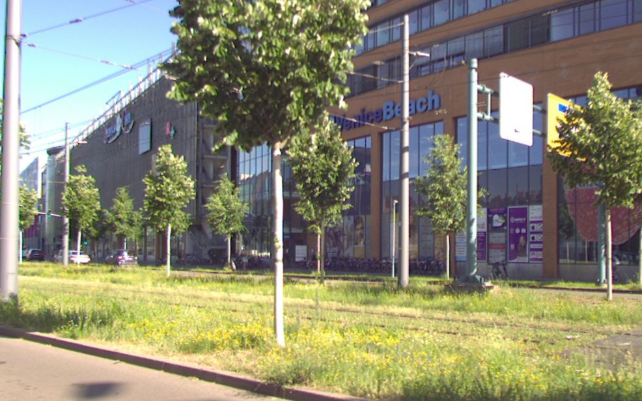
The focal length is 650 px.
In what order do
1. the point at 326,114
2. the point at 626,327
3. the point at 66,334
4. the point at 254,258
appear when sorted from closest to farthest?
the point at 326,114 → the point at 66,334 → the point at 626,327 → the point at 254,258

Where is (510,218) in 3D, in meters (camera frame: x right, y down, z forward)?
(11.91, 1.09, 40.25)

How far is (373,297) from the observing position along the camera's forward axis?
2161cm

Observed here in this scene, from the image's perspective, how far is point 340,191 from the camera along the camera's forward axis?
82.4 ft

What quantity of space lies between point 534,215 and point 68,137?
30.8m

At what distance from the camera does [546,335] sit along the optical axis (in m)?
12.2

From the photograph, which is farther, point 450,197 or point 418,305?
point 450,197

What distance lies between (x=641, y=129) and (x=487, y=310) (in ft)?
20.7

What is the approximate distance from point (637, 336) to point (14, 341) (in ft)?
36.2

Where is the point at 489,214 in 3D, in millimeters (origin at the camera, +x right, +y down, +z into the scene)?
(10899, 872, 41390)

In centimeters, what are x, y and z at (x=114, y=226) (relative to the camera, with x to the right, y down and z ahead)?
(-1963, 247, 6302)

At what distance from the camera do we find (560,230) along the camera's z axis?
37.8 m

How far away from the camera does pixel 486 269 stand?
41.4m

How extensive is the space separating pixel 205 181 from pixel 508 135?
51.8 m

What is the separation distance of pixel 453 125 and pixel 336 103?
3710 cm

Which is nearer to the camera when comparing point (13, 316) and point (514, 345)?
point (514, 345)

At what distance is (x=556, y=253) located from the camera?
37498mm

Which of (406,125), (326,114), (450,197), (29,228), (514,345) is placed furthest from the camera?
(29,228)

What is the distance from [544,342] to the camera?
37.7 ft

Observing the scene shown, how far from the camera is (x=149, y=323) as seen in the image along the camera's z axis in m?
11.6

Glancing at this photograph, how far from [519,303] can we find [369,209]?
3277 cm

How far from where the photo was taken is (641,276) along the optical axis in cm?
2750

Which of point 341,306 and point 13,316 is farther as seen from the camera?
point 341,306
